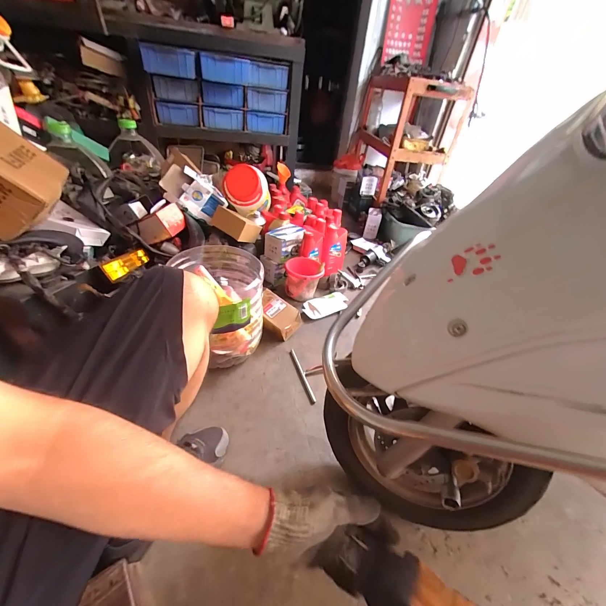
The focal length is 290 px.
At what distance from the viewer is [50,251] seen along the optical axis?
0.707 meters

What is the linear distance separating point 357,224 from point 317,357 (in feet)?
4.513

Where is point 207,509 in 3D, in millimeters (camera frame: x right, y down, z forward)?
(-93, 201, 281)

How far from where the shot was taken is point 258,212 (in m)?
1.272

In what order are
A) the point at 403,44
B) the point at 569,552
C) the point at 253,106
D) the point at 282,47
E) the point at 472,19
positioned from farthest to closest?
the point at 403,44 > the point at 472,19 > the point at 253,106 > the point at 282,47 > the point at 569,552

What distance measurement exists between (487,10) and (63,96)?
97.35 inches

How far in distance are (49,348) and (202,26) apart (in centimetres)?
148.0

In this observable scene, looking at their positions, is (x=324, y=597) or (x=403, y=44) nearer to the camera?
(x=324, y=597)

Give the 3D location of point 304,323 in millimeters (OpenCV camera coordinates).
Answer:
(7, 75, 1052)

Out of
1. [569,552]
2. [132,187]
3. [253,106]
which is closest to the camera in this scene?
[569,552]

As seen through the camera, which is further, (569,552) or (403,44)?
(403,44)

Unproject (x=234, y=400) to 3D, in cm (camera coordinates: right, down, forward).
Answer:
(-18.7, 26.6, 78.6)

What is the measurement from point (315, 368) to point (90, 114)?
1.605 m

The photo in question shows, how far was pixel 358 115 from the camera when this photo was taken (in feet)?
7.280

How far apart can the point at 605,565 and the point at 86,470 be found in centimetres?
96.1

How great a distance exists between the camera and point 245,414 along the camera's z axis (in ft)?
2.496

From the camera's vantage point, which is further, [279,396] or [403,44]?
[403,44]

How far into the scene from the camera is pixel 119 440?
264 millimetres

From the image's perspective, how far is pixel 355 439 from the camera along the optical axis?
1.909 feet

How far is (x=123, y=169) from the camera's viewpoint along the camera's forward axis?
119.0 cm

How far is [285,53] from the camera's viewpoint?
53.11 inches

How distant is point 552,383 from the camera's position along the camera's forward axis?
0.252m

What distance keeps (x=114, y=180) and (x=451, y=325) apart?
1.184m
